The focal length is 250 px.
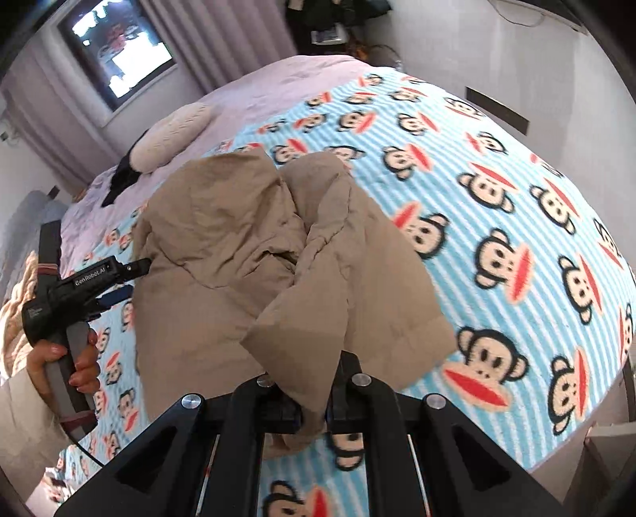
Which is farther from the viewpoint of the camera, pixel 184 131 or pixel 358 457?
pixel 184 131

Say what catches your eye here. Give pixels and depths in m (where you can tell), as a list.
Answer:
- jacket (247, 254)
- window (119, 52)
- blanket (496, 207): 0.238 m

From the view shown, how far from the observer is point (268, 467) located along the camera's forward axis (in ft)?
0.60

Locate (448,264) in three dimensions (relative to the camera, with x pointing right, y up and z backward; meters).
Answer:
(0.152, 0.008, -0.240)

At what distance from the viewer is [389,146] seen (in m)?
0.35

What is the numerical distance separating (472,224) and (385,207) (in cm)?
11.6

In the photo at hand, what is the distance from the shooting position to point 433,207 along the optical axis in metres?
0.28

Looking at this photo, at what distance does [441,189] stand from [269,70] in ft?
3.87

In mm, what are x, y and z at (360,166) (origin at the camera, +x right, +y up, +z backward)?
(78, 168, -357)

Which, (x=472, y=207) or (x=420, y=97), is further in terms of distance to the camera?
(x=420, y=97)

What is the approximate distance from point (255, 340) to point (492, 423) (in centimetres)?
22.9

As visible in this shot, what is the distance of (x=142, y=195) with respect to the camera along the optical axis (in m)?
0.64

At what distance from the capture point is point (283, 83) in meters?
0.72

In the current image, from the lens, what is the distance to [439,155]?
305 mm

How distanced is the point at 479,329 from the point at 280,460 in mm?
234

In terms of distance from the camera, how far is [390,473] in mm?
41

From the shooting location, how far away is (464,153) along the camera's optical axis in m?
0.29

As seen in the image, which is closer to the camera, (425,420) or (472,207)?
(425,420)
